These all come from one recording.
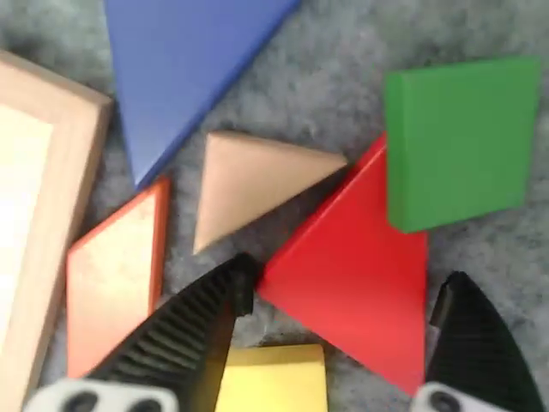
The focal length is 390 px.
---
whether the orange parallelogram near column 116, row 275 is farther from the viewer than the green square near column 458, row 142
yes
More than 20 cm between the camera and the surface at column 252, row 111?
no
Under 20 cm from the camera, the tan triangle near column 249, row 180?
yes
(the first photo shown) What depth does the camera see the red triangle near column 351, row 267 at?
That's 10.4 cm.
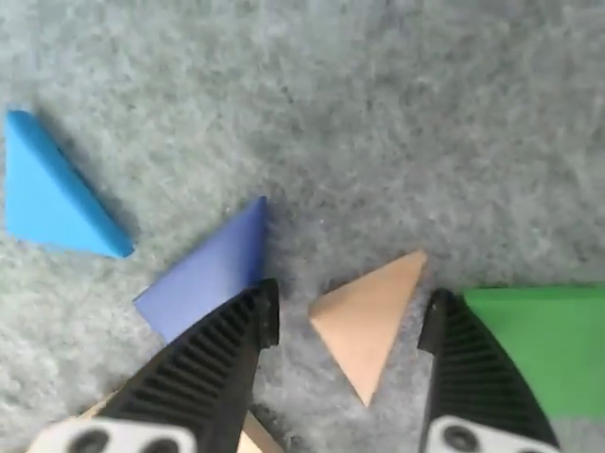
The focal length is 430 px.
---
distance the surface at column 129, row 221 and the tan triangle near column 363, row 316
Straight line: 7.2 cm.
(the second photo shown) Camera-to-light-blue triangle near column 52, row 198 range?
The camera is 11.5 cm from the light-blue triangle near column 52, row 198.
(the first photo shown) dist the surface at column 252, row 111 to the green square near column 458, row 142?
They're about 4.8 cm apart.
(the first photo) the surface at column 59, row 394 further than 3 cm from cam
yes
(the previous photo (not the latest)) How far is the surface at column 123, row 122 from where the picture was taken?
The depth is 9.2 cm.
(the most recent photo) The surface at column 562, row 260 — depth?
11.0 cm.
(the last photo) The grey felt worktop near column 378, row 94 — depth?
That's 10.7 cm.
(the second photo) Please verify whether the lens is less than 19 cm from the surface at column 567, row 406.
yes
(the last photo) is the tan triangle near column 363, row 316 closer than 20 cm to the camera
yes
